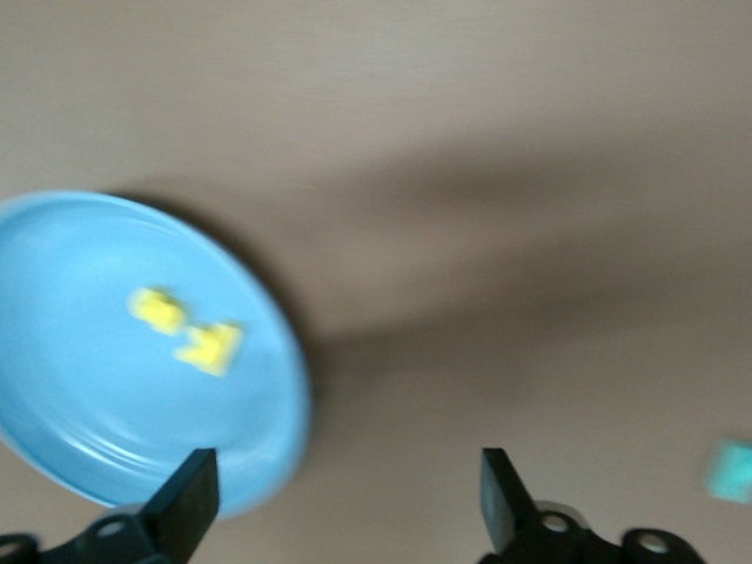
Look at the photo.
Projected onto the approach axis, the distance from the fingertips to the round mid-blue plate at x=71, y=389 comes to 10 centimeters.
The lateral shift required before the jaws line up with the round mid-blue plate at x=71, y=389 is 17 centimeters to the left.
